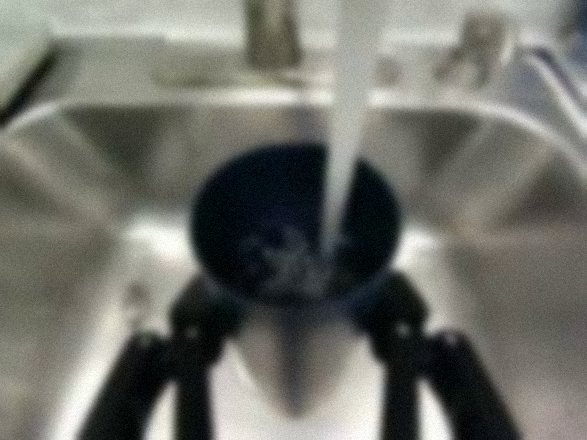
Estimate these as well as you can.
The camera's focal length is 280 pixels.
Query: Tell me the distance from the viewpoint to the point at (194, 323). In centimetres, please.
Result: Approx. 12.3 cm.
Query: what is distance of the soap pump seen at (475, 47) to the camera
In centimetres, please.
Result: Approx. 24.2 cm.
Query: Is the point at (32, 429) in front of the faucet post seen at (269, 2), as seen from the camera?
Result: No.
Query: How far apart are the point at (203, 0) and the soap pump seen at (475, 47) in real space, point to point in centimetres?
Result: Approx. 28.6 cm.
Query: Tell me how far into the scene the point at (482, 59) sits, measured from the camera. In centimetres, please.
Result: Approx. 25.0 cm.
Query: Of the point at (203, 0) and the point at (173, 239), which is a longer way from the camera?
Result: The point at (173, 239).
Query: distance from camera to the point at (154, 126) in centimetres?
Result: Approx. 29.3 cm.
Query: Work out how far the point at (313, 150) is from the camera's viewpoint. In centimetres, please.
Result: Approx. 12.6 cm.
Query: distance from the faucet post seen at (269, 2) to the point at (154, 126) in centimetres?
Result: Approx. 17.2 cm.
